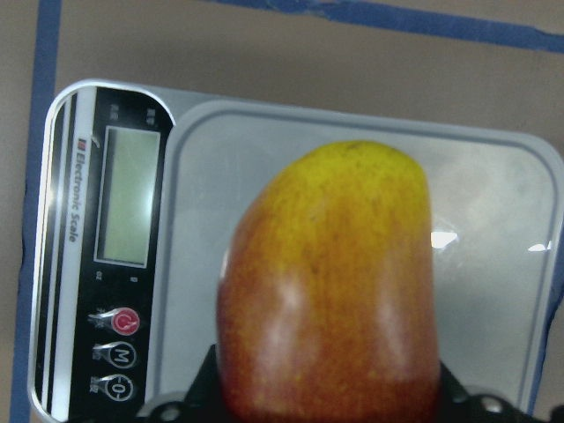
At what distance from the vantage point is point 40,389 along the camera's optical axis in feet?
0.558

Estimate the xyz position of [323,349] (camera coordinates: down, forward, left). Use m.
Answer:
(0.040, 0.121, -0.012)

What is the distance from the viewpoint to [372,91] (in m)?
0.181

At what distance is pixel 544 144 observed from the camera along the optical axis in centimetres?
14.7

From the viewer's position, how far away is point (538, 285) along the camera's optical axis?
0.153m

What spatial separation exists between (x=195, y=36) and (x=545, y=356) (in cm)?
21.9

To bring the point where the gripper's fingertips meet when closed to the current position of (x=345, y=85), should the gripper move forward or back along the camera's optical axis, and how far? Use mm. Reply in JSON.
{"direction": "forward", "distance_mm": 20}

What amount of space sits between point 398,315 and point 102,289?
11.6cm

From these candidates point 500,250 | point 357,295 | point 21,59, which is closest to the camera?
point 357,295

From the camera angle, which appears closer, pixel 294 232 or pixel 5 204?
pixel 294 232

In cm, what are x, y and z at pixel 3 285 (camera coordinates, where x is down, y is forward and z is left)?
(3.4, 18.8, 13.0)

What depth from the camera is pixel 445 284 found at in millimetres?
151

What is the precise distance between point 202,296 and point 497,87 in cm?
15.5

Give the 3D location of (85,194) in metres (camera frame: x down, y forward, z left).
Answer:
(-0.008, 0.163, 0.079)

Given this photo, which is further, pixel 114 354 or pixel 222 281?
pixel 114 354

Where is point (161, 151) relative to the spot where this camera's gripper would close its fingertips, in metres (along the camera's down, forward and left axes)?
(-0.082, 0.000, 0.061)

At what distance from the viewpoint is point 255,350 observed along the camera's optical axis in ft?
0.412

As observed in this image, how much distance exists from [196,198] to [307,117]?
4.9cm

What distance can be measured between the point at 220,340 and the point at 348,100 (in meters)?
0.114

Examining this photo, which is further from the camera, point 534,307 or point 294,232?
point 534,307

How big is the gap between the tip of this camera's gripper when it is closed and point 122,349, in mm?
80

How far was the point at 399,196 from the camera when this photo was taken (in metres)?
0.136

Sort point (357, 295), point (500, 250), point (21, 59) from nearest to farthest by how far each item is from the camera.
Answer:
point (357, 295), point (500, 250), point (21, 59)

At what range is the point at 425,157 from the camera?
14.7 cm

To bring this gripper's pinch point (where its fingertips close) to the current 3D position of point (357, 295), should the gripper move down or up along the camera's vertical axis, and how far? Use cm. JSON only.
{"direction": "up", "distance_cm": 3.3}

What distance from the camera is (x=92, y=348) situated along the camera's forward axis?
0.552 ft

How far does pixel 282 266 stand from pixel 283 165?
4.0cm
